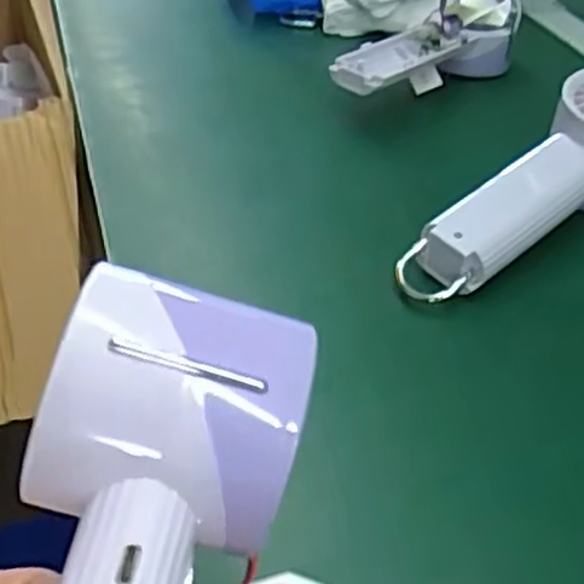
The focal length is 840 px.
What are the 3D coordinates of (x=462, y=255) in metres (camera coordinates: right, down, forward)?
(0.083, -0.018, 0.405)

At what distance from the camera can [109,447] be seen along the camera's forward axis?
200 millimetres

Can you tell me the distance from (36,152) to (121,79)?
8.6cm

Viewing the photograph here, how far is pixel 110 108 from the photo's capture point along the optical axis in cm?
58.4

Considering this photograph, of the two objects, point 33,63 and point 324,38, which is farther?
point 33,63

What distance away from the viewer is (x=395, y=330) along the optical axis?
40.1 cm

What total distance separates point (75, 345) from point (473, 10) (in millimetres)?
498

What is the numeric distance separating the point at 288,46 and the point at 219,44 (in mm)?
56

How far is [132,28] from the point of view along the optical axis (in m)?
0.693

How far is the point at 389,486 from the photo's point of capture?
320mm

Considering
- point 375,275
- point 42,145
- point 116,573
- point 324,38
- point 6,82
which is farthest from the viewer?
point 6,82

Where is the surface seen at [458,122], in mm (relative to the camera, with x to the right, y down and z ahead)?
(118, -120, 589)

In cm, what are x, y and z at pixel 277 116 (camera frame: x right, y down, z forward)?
(-1.0, -11.7, 56.0)

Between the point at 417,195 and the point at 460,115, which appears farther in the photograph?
the point at 460,115

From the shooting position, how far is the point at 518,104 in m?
0.614

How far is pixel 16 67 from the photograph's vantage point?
3.223ft

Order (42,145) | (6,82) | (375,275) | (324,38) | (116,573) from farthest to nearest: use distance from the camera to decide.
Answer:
(6,82)
(324,38)
(42,145)
(375,275)
(116,573)

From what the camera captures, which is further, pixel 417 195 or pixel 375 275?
pixel 417 195

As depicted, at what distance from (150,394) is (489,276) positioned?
257 millimetres

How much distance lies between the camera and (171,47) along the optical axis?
2.166ft

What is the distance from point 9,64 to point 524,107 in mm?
635

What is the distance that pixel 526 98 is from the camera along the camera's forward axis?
618mm

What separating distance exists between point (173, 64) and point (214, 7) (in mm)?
129
